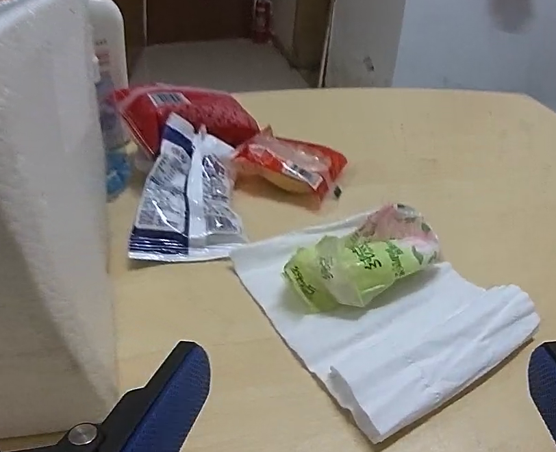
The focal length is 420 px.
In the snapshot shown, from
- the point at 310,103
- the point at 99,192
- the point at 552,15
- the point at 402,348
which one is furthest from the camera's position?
the point at 552,15

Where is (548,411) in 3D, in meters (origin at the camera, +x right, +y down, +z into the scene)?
(0.066, 0.048, 0.083)

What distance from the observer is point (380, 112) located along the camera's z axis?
45.3cm

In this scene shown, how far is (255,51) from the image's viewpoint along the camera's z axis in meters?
3.463

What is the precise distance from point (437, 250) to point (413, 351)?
71 mm

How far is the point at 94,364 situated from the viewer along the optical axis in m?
0.155

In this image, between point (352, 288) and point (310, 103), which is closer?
point (352, 288)

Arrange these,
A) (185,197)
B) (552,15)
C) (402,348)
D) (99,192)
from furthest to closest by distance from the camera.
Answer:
(552,15) → (185,197) → (99,192) → (402,348)

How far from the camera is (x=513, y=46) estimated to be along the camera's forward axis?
1.564 m

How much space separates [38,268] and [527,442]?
0.692 feet

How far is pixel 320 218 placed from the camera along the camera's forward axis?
0.295m

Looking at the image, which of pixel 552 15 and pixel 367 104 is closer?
pixel 367 104

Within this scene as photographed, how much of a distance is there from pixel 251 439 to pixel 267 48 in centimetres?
375.7

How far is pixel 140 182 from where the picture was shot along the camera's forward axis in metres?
0.330

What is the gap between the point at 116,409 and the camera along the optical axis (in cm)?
8.6

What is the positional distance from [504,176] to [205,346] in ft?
0.998

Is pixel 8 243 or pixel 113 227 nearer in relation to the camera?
pixel 8 243

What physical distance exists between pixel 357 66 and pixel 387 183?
1.773 metres

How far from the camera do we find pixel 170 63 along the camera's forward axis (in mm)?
3194

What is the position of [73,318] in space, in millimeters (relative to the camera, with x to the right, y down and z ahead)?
(-77, 33, 141)

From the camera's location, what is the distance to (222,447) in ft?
0.536

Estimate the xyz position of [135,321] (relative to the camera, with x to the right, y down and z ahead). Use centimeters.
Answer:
(-8.0, 5.1, 21.9)

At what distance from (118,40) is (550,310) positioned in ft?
1.282
